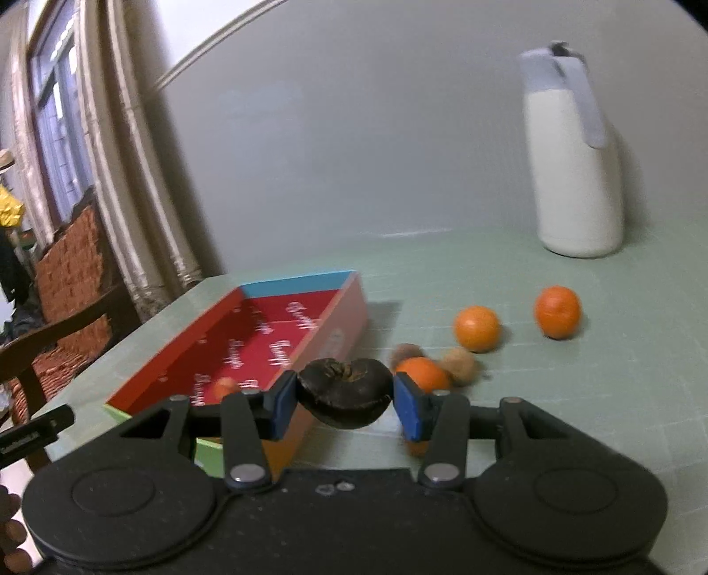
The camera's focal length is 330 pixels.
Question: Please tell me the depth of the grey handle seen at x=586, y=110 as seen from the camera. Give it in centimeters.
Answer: 22.1 centimeters

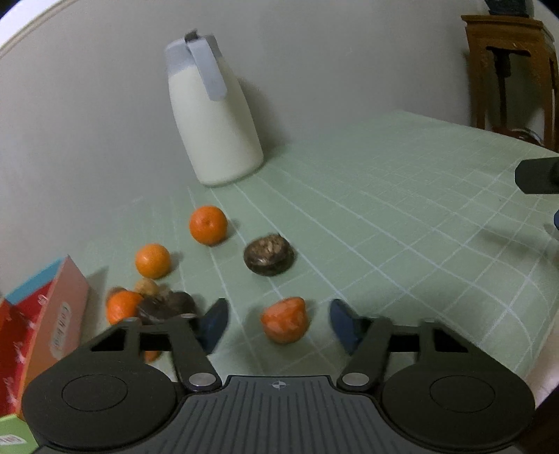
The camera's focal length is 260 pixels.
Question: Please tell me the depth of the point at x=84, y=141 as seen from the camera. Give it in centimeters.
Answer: 39.3 centimeters

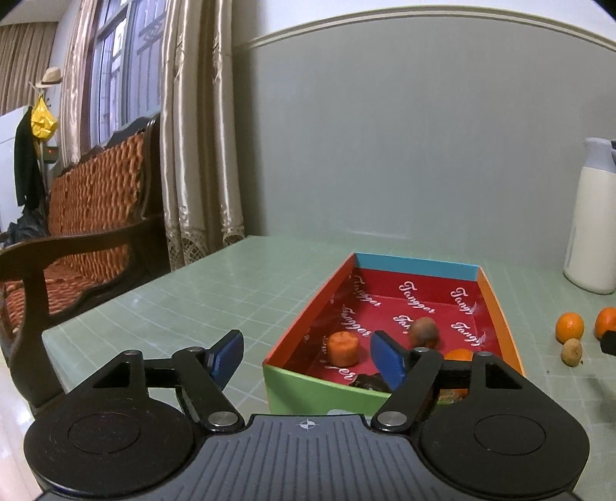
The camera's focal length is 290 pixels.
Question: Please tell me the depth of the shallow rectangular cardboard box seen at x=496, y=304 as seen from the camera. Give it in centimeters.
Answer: 22.3 centimeters

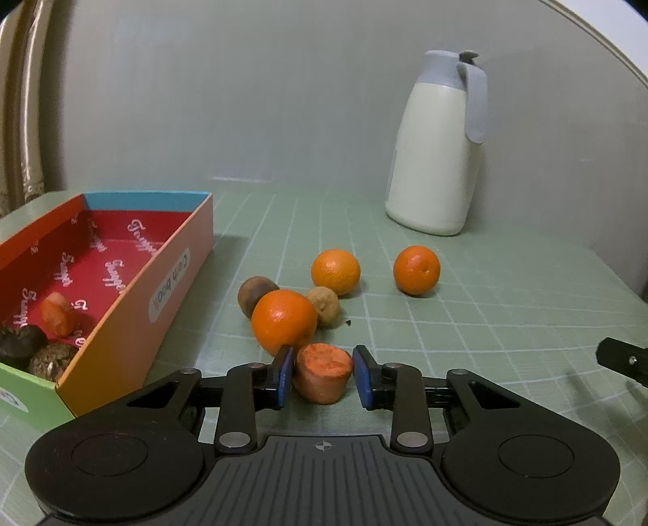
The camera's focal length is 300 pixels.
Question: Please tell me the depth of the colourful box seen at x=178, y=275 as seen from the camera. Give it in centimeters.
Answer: 20.2 centimeters

